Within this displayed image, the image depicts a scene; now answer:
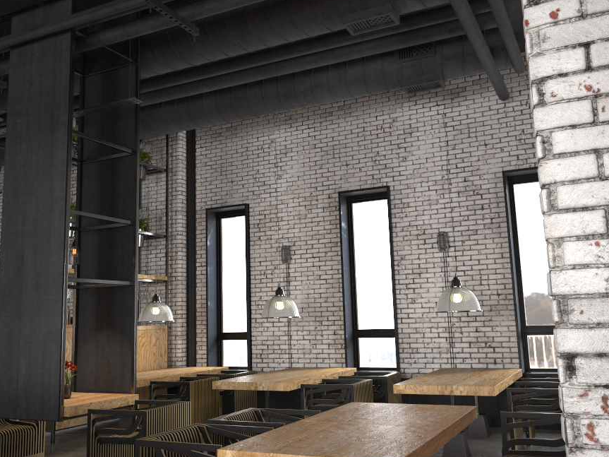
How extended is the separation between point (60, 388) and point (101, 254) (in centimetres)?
169

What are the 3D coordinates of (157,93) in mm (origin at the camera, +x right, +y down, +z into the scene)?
(-2024, -1850, 8507)

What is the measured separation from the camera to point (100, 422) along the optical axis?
373 inches

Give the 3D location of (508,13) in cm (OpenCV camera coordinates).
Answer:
(245, -259, 751)

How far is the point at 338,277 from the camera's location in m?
9.43

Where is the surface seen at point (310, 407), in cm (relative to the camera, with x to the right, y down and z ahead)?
(6, 202, 714)

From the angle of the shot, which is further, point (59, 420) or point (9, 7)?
point (9, 7)

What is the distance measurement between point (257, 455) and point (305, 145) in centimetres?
712

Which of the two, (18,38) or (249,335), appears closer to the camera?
(18,38)

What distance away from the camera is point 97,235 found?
6.75 m

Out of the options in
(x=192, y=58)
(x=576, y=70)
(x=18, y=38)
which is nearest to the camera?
(x=576, y=70)

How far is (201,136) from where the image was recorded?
1084cm

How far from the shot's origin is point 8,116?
6.12 meters

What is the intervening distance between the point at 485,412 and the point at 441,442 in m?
4.94

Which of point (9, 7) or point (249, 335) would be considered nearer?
point (9, 7)

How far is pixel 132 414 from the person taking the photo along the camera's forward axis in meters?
5.27

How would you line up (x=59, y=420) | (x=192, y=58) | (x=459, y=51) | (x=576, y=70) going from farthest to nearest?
(x=459, y=51), (x=192, y=58), (x=59, y=420), (x=576, y=70)

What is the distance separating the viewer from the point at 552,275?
154 centimetres

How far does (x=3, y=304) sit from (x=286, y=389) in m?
3.04

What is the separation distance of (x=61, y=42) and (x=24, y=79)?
0.55 metres

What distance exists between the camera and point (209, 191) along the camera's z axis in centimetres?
1063

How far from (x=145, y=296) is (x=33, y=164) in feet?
14.4

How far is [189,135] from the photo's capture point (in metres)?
10.9
